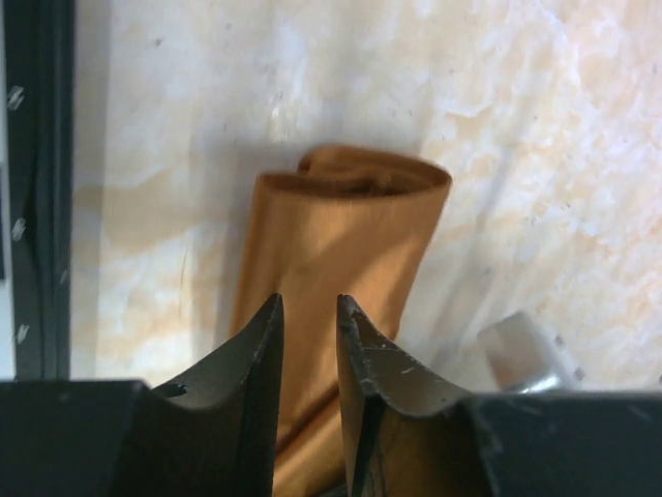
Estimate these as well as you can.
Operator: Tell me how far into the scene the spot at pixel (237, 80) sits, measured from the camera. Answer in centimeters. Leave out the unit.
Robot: 15.2
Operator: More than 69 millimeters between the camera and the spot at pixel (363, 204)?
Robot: yes
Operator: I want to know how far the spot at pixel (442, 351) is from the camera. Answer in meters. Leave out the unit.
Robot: 0.274
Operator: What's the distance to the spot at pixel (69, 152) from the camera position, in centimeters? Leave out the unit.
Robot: 12.0
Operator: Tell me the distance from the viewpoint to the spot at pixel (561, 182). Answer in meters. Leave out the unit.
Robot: 0.257
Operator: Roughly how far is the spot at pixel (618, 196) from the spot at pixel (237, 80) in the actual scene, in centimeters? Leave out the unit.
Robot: 25.7
